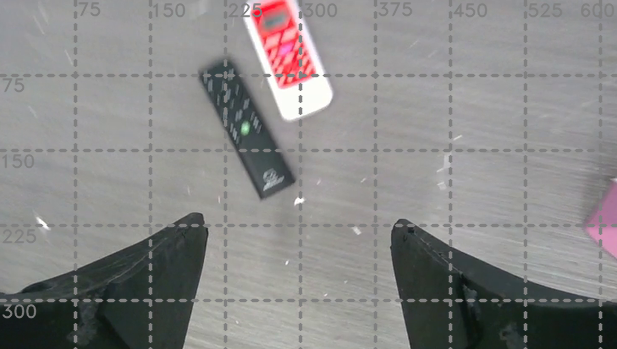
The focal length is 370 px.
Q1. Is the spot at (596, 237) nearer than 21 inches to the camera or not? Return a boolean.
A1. true

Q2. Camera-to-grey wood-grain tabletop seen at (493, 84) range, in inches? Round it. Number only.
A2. 15

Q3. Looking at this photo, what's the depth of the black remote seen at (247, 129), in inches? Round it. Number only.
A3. 15

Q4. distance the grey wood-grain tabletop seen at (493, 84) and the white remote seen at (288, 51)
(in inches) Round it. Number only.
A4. 8

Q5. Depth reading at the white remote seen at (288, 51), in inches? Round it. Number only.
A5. 15

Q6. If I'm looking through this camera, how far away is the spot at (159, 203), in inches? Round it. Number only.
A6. 15

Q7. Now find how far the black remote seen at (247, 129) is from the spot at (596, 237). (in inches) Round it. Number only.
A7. 14

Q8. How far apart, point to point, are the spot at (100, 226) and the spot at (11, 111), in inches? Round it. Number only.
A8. 7

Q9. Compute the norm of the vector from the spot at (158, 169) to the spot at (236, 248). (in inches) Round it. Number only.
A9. 5

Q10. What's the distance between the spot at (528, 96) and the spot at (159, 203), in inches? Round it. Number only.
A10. 15

